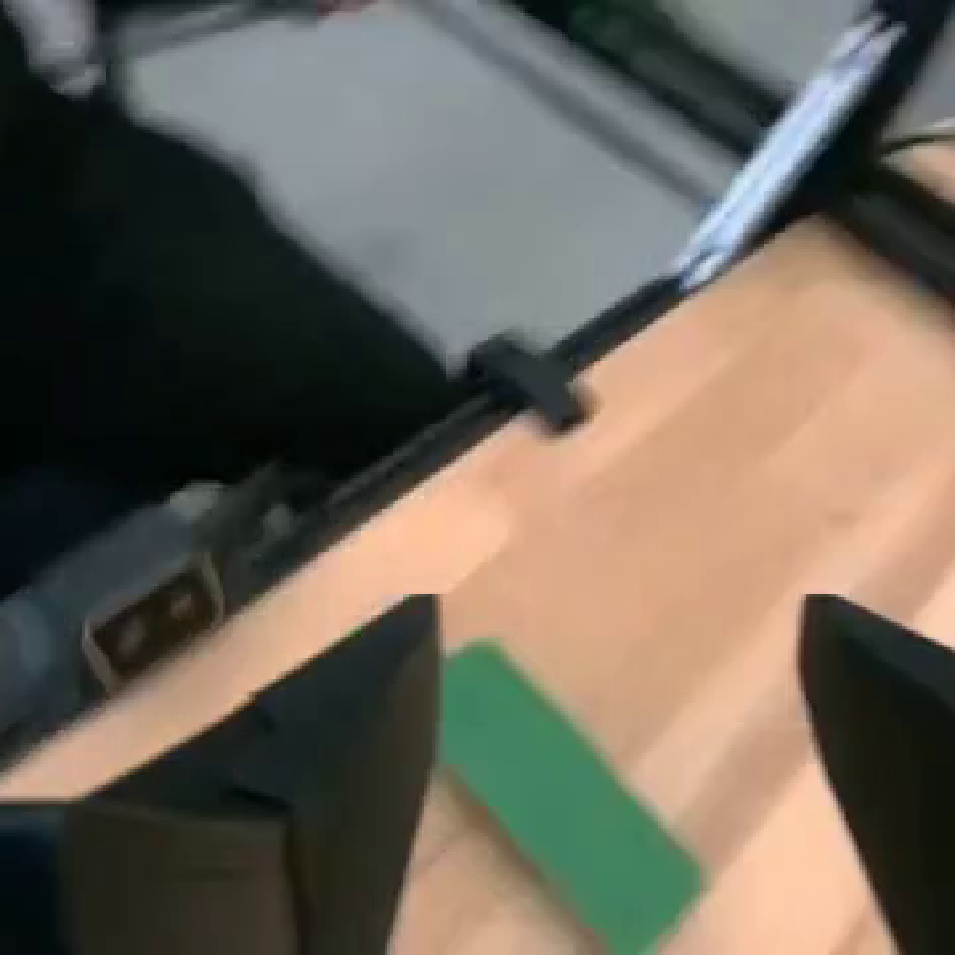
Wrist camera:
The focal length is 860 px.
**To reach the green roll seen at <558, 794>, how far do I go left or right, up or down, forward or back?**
left: 0.3 centimeters, down: 12.8 centimeters and forward: 11.9 centimeters

